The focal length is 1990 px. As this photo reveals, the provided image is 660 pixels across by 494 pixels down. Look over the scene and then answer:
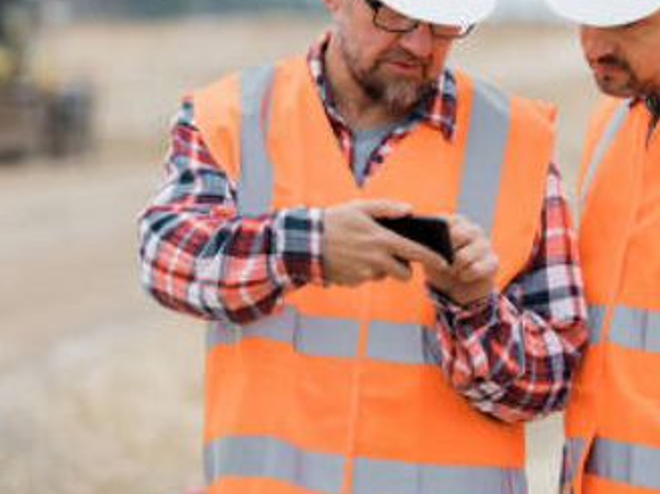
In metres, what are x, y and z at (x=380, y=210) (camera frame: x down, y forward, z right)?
(-0.05, 2.89, 0.07)

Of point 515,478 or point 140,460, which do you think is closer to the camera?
point 515,478

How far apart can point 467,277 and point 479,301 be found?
0.07 meters

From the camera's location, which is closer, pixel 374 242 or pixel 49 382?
pixel 374 242

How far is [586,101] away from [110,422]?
30187 millimetres

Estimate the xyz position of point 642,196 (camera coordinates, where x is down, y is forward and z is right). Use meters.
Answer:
(-0.08, 3.09, 0.48)

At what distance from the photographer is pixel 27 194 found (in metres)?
22.2

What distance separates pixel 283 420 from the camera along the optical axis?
312cm

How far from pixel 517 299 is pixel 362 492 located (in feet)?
1.28

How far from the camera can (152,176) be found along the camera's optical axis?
83.4 ft

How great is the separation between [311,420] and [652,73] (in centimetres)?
75

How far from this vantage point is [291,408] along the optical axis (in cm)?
312

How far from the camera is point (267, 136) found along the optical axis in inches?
127

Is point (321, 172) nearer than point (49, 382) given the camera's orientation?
Yes

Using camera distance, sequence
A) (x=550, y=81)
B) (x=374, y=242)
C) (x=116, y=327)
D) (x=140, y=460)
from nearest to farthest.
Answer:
(x=374, y=242), (x=140, y=460), (x=116, y=327), (x=550, y=81)

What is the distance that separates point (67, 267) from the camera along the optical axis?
16.3 meters

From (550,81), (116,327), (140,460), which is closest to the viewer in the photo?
(140,460)

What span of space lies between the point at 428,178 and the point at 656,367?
1.58 feet

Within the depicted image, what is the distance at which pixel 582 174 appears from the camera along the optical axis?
11.1 feet

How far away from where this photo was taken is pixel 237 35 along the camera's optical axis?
66736 millimetres

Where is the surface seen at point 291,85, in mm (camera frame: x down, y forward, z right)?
(-263, 3251, -63)

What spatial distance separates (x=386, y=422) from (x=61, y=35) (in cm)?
6406

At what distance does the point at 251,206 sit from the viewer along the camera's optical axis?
318 cm
